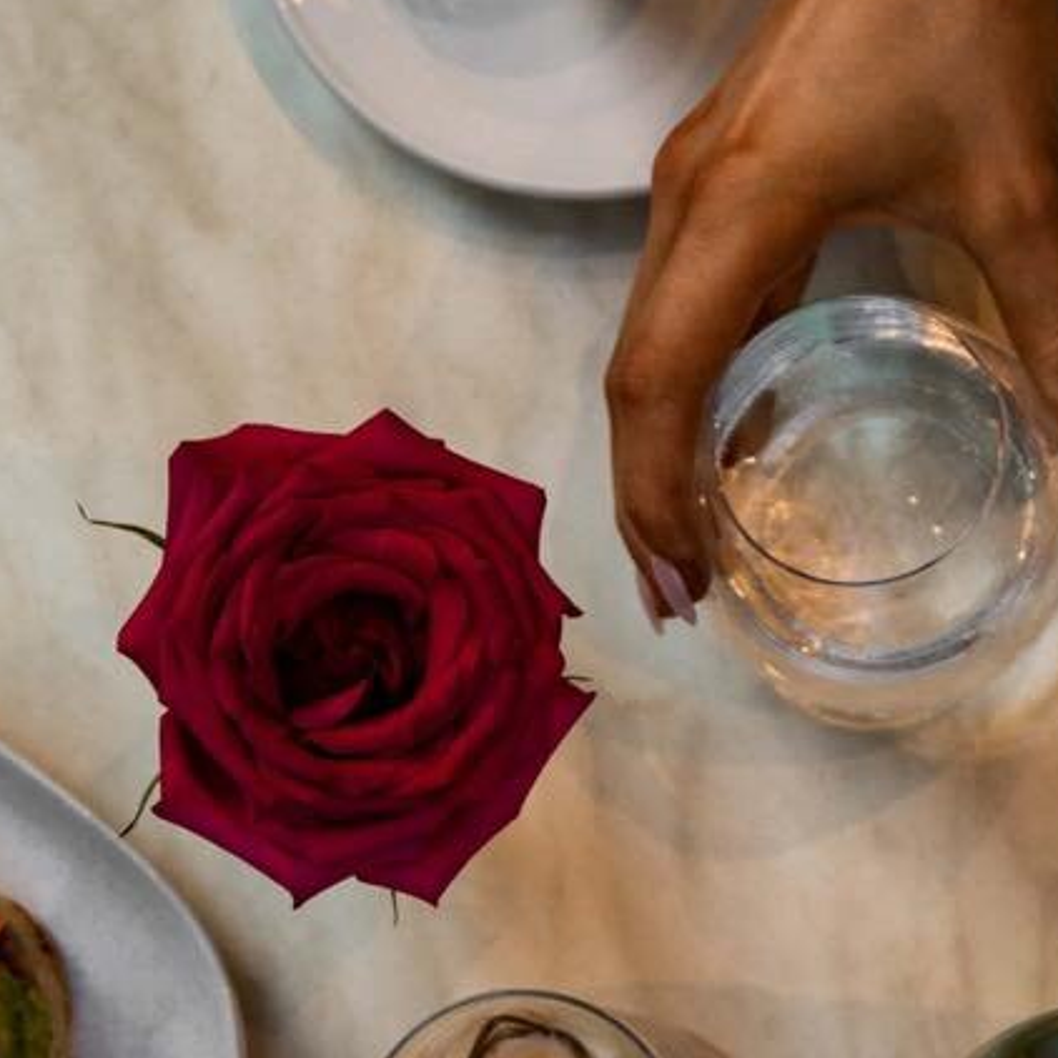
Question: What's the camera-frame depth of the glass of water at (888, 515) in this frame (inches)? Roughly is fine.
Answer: Approx. 33in.

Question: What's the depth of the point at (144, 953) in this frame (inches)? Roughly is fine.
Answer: Approx. 34in.

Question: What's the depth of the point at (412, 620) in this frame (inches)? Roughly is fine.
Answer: Approx. 29in.

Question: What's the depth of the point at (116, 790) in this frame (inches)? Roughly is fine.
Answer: Approx. 35in.

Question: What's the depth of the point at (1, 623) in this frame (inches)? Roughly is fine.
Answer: Approx. 35in.

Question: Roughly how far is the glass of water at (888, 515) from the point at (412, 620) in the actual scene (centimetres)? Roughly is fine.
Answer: Approx. 15cm.

